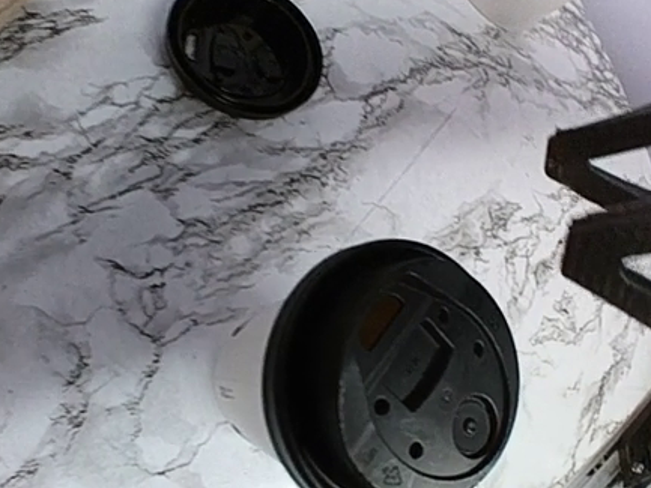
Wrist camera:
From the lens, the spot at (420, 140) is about 33 cm away.
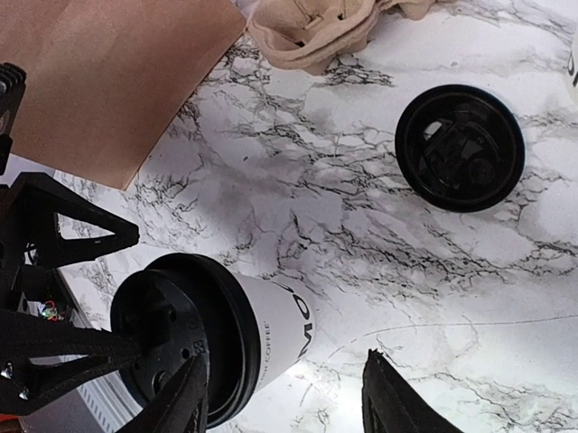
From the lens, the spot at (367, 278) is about 21 cm away.
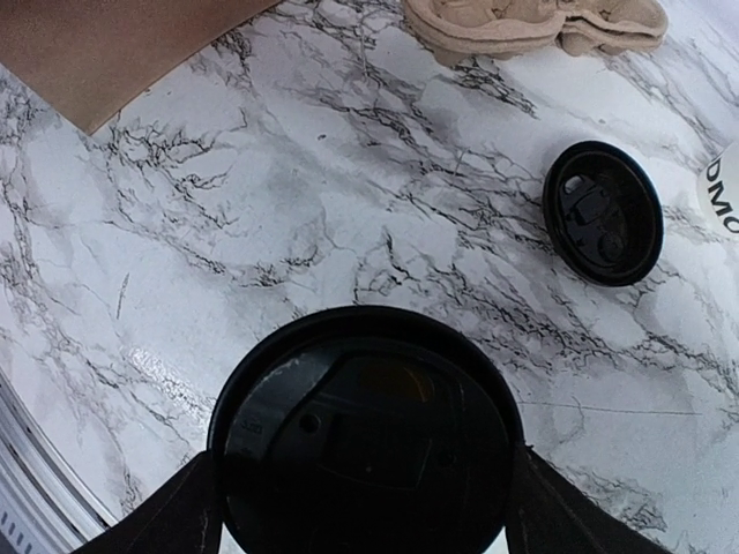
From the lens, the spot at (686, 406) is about 20 cm away.
